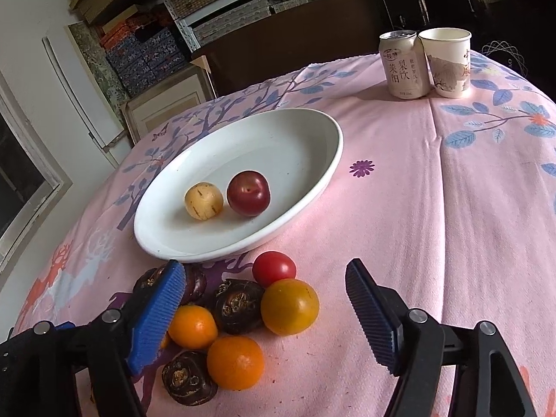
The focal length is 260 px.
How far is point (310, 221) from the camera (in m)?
0.231
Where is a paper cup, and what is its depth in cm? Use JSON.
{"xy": [446, 46], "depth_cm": 22.0}
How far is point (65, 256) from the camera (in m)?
0.373
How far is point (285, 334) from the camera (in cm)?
14.9
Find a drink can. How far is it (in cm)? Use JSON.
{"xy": [401, 50], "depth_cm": 26.7}
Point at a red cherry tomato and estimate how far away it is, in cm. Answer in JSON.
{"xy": [272, 266], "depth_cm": 18.3}
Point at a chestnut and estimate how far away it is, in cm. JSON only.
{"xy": [187, 381], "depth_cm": 13.7}
